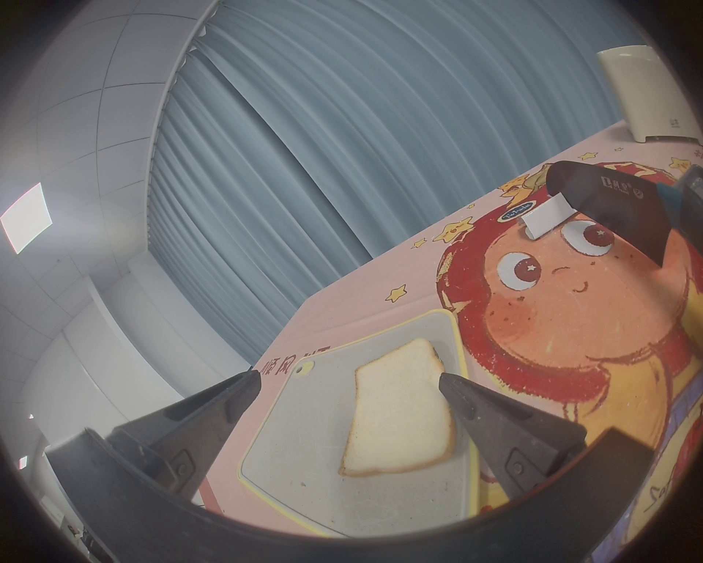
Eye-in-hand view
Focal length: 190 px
Query: Tell me if the surface at (480, 181) is beyond 50 cm from the camera. Yes or no?
Result: yes
Query: Tell me if the surface at (410, 117) is beyond 31 cm from the camera. Yes or no?
Result: yes
Query: Tell me if the surface at (245, 176) is beyond 200 cm from the camera. Yes or no?
Result: no
